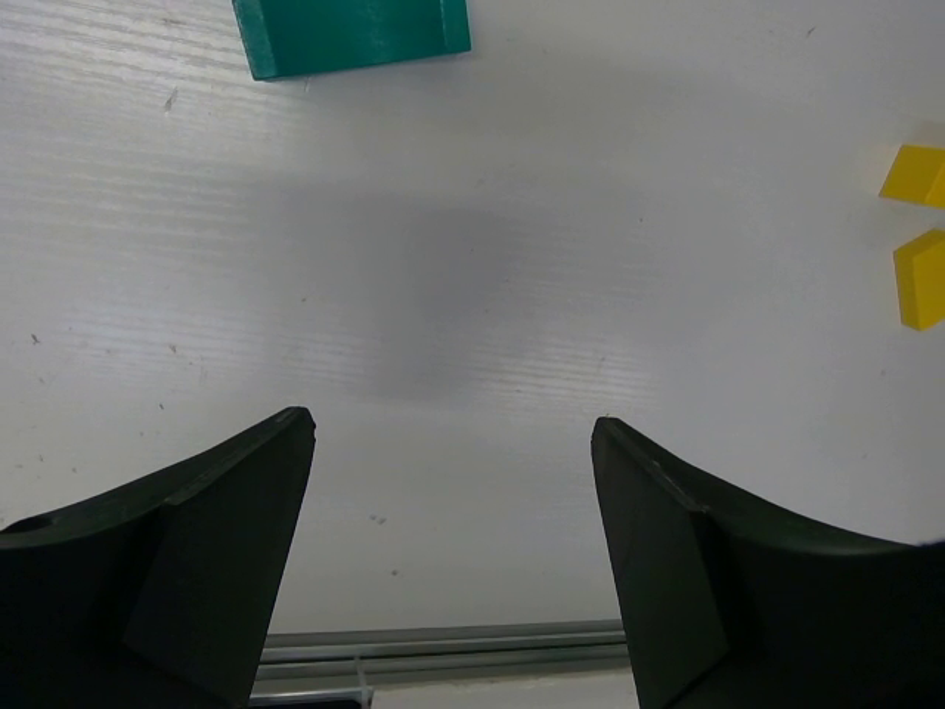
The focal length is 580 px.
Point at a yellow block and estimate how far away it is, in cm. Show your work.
Location: (920, 259)
Endpoints: (919, 238), (919, 330)
Span in pixels = 330 - 238 = 92 px
Real span: about 5.2 cm
Distance from the camera = focal length * real span / span in pixels = 580 * 5.2 / 92 = 32.8 cm
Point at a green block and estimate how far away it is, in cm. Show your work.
Location: (293, 37)
Endpoints: (242, 39), (470, 39)
Span in pixels = 470 - 242 = 228 px
Real span: about 7.5 cm
Distance from the camera = focal length * real span / span in pixels = 580 * 7.5 / 228 = 19.1 cm
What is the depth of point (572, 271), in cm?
27.0
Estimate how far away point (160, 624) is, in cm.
7.9
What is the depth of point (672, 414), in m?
0.32
